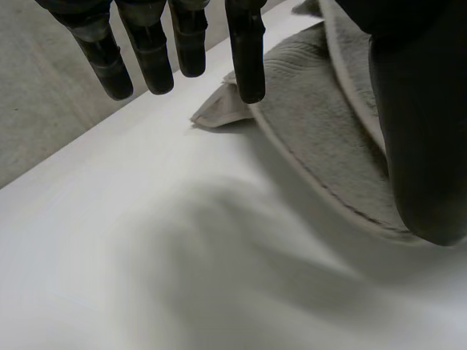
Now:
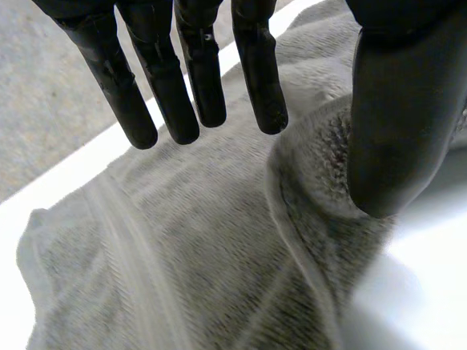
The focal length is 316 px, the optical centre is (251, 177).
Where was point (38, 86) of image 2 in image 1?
out of view
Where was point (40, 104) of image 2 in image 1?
out of view
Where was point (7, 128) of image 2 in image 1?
out of view
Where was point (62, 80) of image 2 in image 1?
out of view
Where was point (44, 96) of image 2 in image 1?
out of view
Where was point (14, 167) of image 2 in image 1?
out of view
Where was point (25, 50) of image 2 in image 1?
out of view
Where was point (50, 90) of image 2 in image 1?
out of view
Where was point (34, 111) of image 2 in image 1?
out of view
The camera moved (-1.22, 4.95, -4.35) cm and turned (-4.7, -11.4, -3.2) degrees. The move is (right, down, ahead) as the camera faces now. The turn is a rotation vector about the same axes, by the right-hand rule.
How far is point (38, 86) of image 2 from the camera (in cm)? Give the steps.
In image 1: out of view, so can't triangulate
Depth ≈ 54.2 cm
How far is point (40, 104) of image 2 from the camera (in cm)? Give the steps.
In image 1: out of view, so can't triangulate
Depth ≈ 54.9 cm
